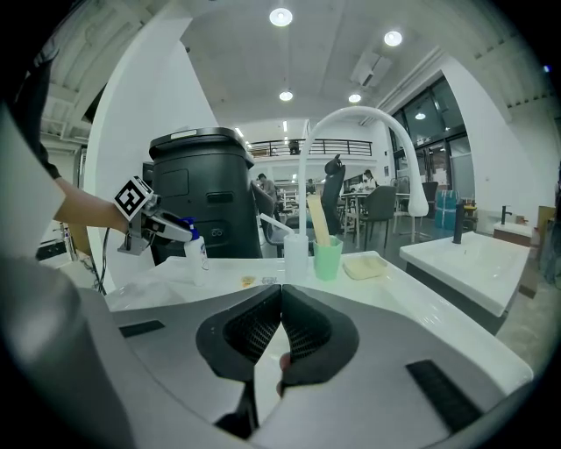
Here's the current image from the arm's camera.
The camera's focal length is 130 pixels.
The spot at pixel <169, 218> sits 0.28 m from the camera.
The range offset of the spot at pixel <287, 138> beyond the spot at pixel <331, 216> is 4.62 m.
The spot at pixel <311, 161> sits 5.60 m from the camera.
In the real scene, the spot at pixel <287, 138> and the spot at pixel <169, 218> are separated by 6.87 m, point to point.
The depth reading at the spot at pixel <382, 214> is 1.33 m.
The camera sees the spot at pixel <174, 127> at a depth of 1.41 m.
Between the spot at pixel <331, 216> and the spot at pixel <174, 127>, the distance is 2.47 m.
